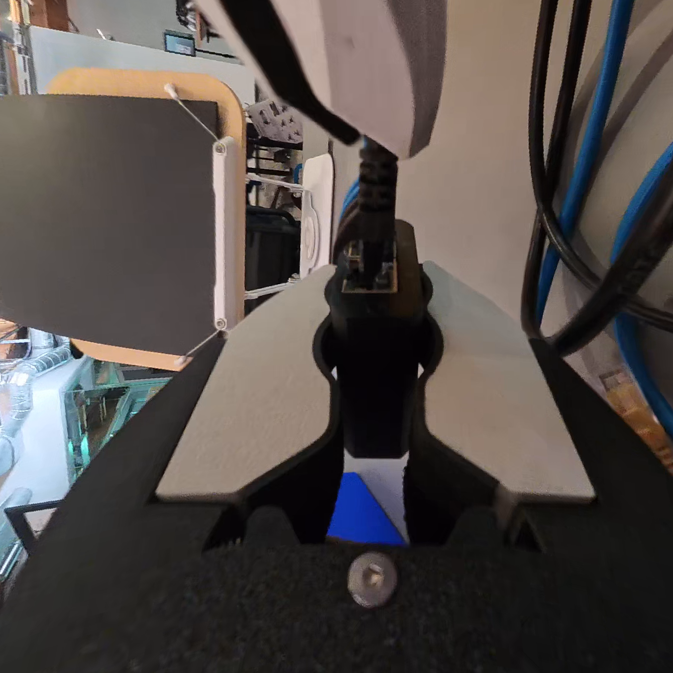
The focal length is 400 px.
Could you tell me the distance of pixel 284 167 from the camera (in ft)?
13.872

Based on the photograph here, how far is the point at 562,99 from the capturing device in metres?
0.149

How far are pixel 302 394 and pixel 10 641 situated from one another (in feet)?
0.158

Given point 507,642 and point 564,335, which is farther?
point 564,335

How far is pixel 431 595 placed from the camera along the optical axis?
0.050m

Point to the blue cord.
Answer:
[612,68]

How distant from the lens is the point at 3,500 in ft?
16.832

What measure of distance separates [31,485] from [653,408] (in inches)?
254.54

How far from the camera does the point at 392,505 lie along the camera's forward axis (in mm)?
369

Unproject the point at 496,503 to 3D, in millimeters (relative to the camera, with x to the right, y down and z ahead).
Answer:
(26, 26, 63)

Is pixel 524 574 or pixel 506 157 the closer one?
pixel 524 574

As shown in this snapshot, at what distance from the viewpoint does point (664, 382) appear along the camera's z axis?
129mm

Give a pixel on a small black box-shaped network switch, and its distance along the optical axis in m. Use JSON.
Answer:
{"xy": [375, 386], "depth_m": 0.101}

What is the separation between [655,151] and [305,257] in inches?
21.02

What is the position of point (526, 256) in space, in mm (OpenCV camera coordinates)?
(95, -40, 186)

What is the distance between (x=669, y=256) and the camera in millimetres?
123

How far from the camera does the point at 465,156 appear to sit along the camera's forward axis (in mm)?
227

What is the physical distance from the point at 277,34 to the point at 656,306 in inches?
5.66
